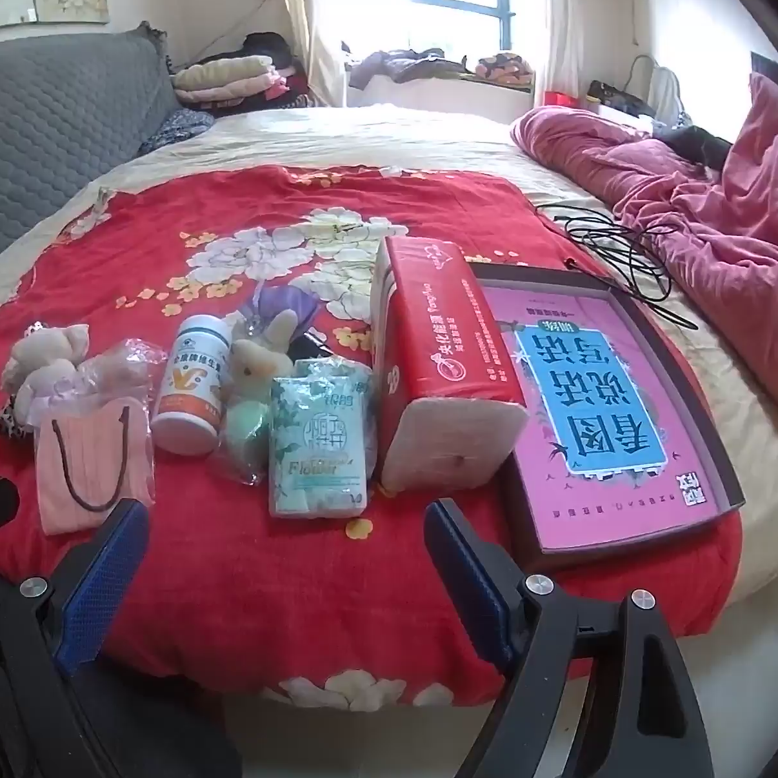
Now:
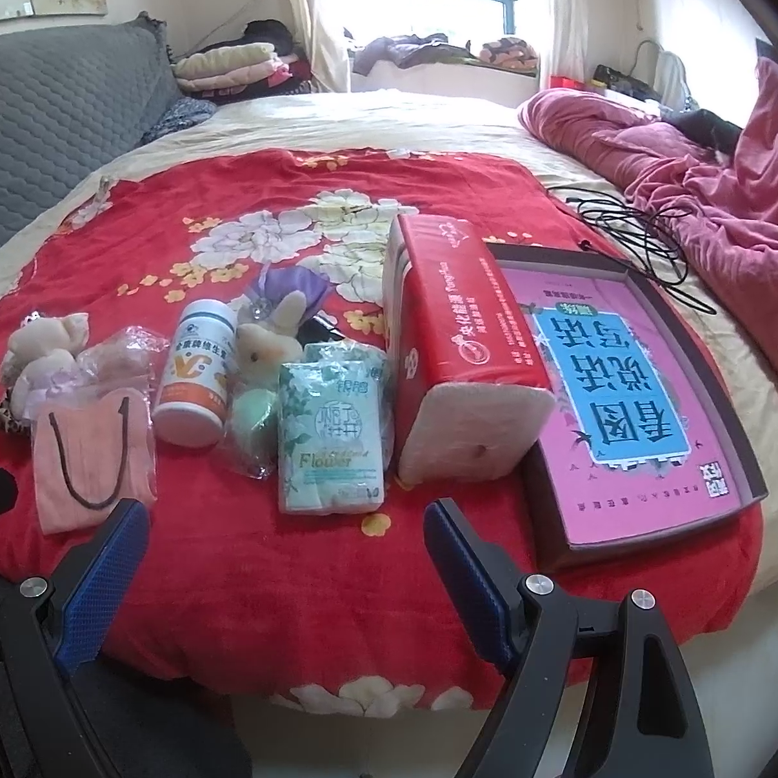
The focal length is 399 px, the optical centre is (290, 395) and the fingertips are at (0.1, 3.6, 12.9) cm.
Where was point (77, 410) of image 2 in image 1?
[79, 418]
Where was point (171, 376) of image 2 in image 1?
[169, 387]
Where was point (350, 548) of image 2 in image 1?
[335, 550]
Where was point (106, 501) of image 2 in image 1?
[106, 504]
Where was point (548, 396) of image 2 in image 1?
[520, 411]
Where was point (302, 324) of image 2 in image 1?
[293, 341]
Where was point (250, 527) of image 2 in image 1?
[242, 530]
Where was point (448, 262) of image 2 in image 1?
[431, 283]
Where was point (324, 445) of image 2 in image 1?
[312, 453]
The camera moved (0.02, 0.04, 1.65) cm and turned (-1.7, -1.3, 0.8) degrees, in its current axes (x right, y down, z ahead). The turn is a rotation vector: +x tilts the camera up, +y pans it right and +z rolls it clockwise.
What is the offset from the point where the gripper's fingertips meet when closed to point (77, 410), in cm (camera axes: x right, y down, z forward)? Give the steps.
In image 1: (79, 418)
Lens distortion: large, but it has little effect on this depth
Corrected for the turn = (79, 418) rotated by (1.7, 1.3, -0.8) degrees = (91, 409)
Disparity in x = 91 − 77 = 14 px
Pixels from centre = 91 − 290 = -199 px
Depth = (focal length × move right − pixels from centre × move ahead) ÷ disparity = (399 × 0.02 − (-199) × 1.65) ÷ 14 = (7.98 − (-328.35)) ÷ 14 = 336.33 ÷ 14 = 24.0 cm
Right of the camera ≈ -14.3 cm
Down from the camera ≈ 1.0 cm
Offset = (right, down, depth) − fingertips = (-14.3, 1.0, 24.0) − (0.1, 3.6, 12.9) = (-14.4, -2.6, 11.1) cm
If I closed now, would that point be between the fingertips? no
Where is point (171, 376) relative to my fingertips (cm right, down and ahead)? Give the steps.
In image 1: (169, 387)
Lens distortion: small
Corrected for the turn = (169, 387) rotated by (1.7, 1.3, -0.8) degrees = (179, 377)
Disparity in x = 179 − 171 = 8 px, too small to triangulate
Depth ≈ 25.5 cm
Right of the camera ≈ -7.8 cm
Down from the camera ≈ -1.2 cm
Offset = (right, down, depth) − fingertips = (-7.8, -1.2, 25.5) − (0.1, 3.6, 12.9) = (-7.9, -4.8, 12.6) cm
If I closed now, would that point be between the fingertips? no
